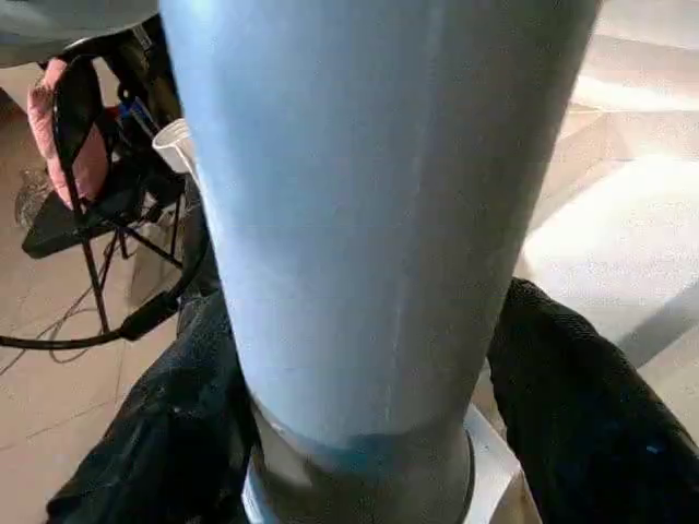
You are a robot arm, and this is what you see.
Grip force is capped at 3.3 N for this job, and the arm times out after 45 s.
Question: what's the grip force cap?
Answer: The grip force cap is 3.3 N.

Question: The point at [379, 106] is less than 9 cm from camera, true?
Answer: yes

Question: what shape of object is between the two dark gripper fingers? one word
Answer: Cylinder

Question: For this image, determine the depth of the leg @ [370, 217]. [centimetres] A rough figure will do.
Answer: 5

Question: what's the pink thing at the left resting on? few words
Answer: On the black chair.

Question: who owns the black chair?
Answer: Can't tell from the photo.

